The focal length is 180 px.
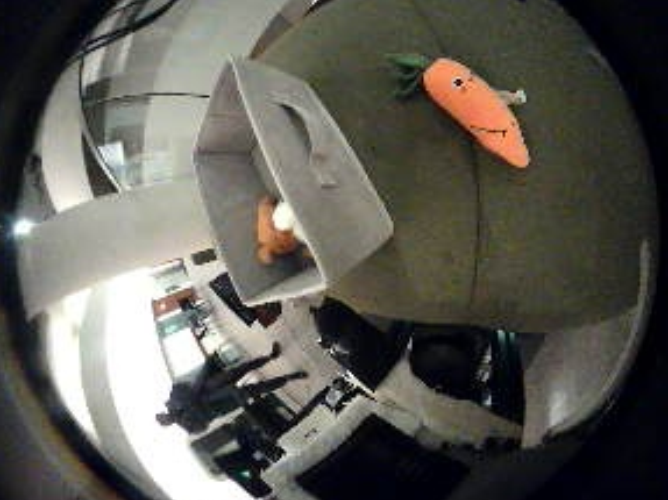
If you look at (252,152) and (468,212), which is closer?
(468,212)

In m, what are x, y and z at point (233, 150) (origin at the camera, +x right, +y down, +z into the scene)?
(-0.236, -0.229, 0.334)

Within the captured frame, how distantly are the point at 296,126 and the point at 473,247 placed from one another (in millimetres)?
281

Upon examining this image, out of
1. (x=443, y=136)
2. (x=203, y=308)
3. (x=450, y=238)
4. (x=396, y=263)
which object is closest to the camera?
(x=443, y=136)

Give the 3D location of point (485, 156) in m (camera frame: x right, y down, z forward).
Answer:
(0.193, -0.115, 0.156)

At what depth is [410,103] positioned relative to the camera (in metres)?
0.182

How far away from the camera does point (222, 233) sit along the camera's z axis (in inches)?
11.68

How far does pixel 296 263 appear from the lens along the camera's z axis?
388 mm

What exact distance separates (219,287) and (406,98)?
4.143 ft

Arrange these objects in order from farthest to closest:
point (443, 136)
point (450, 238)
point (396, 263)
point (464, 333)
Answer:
1. point (464, 333)
2. point (396, 263)
3. point (450, 238)
4. point (443, 136)

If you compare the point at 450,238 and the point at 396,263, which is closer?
the point at 450,238

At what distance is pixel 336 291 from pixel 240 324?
3135 mm

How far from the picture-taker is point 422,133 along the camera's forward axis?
0.630 feet

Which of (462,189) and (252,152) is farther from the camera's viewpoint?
(252,152)

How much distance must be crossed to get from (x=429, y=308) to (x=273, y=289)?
0.264 meters

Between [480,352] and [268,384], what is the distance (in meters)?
1.916

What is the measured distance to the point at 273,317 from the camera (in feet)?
3.967

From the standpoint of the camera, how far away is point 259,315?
112.1cm

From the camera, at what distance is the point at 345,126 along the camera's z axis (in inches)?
9.83

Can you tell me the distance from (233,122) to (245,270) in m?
0.291

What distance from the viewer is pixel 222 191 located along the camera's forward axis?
314 mm

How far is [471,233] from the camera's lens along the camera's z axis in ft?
0.651

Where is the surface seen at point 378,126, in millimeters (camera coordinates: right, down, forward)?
(67, -187, 222)
